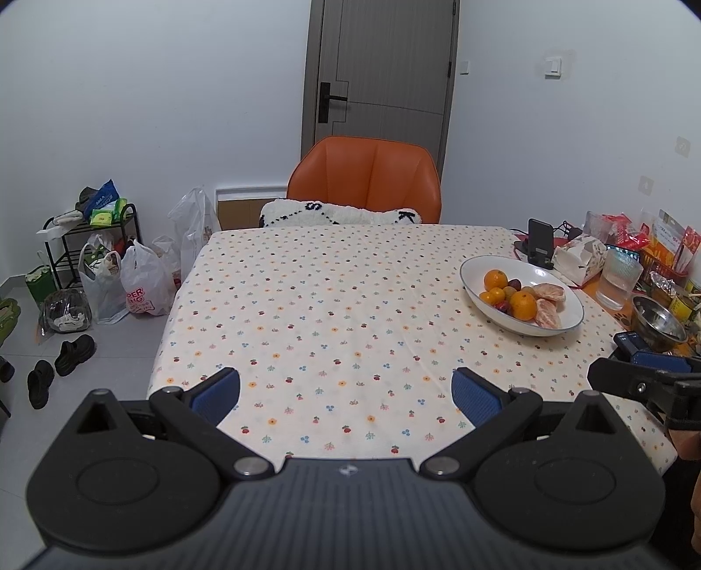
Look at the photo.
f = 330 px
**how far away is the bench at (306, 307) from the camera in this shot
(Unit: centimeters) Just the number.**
43

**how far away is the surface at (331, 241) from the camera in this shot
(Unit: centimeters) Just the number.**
63

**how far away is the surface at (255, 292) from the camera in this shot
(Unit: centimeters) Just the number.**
45

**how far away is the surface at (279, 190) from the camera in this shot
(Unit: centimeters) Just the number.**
180

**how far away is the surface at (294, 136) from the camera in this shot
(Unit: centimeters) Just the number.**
168

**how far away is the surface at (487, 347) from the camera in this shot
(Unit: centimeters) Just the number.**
38

